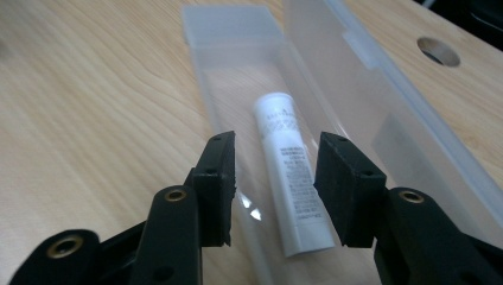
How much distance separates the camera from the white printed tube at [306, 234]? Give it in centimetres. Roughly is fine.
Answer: Roughly 13 cm from the viewpoint.
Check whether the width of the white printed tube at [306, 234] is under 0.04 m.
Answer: Yes.
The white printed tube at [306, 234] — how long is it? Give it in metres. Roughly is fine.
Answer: That's around 0.10 m.
